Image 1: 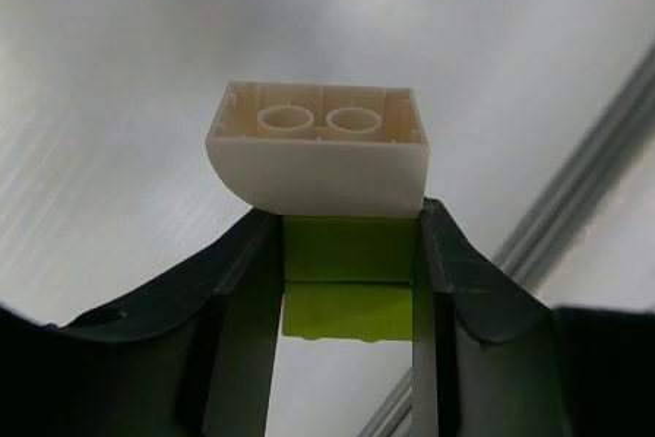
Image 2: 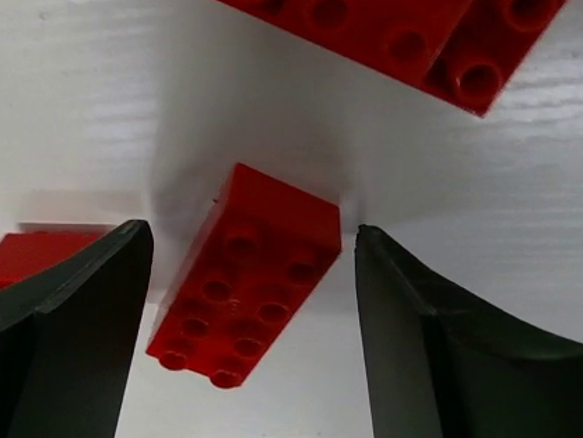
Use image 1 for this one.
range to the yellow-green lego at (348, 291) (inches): 5.6
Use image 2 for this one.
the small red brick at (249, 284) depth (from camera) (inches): 5.6
